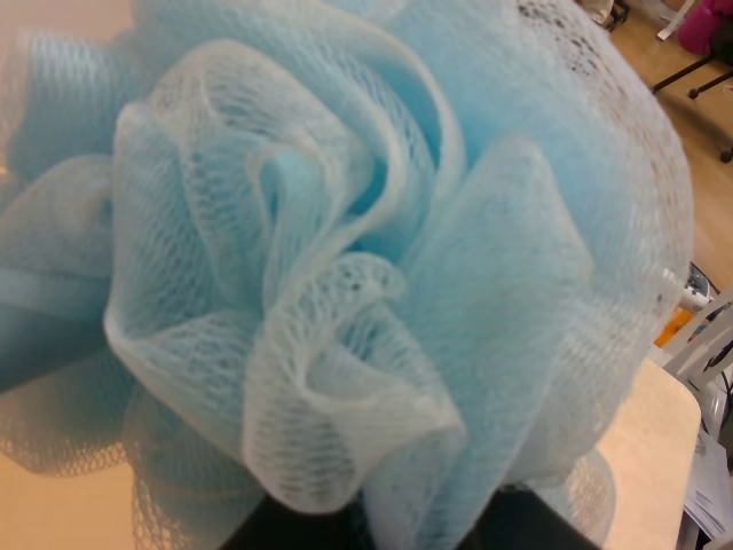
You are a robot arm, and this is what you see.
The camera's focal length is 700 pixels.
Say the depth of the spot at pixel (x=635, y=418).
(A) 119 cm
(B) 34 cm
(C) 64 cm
C
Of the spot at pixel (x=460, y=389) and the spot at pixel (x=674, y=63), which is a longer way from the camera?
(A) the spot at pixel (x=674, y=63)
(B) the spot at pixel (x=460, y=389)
A
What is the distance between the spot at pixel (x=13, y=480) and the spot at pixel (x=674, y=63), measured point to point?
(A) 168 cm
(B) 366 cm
B
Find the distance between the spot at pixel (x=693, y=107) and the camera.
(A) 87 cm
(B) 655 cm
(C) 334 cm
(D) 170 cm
C
